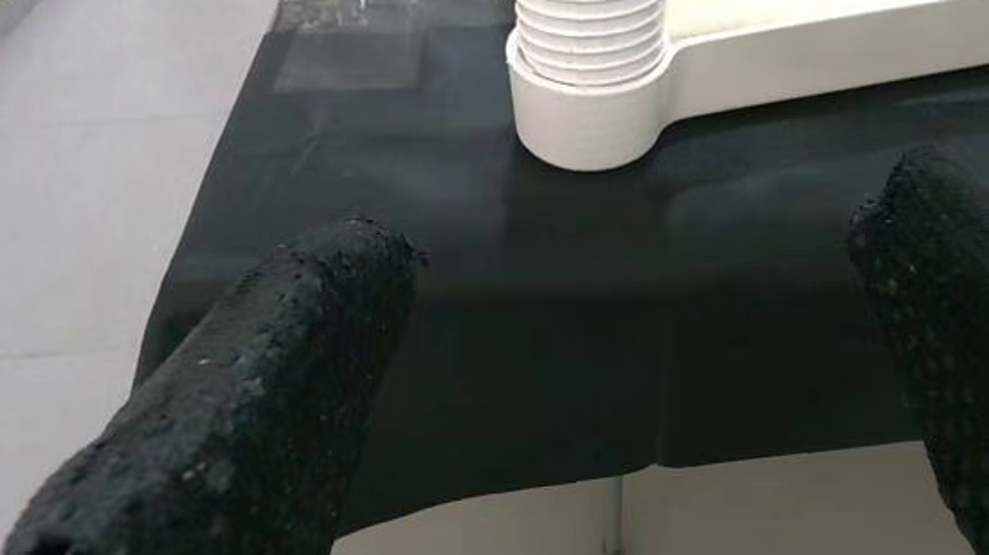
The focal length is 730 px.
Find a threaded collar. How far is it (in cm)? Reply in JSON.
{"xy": [589, 35], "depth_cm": 21.3}
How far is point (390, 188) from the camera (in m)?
0.248
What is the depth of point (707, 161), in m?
0.259
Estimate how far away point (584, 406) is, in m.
0.242
